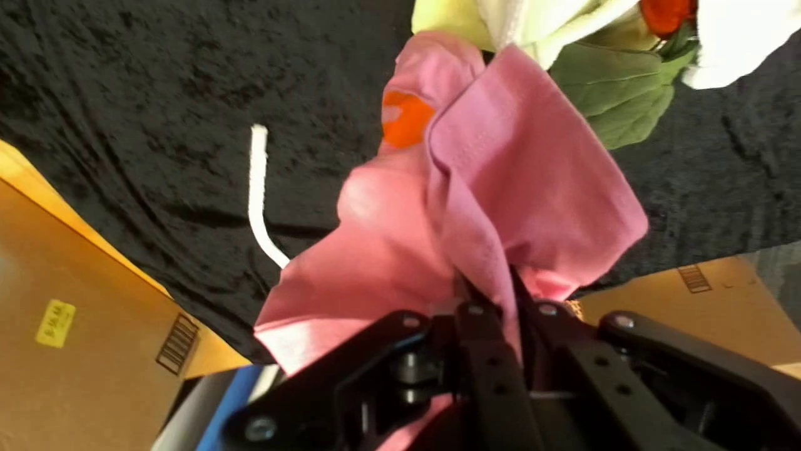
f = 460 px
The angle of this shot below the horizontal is 50 deg.
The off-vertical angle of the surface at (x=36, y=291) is 0 deg.
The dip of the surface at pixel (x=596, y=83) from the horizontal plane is 34 deg.
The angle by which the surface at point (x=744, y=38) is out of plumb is 72 deg.
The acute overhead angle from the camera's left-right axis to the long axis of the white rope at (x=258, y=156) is 89 deg.
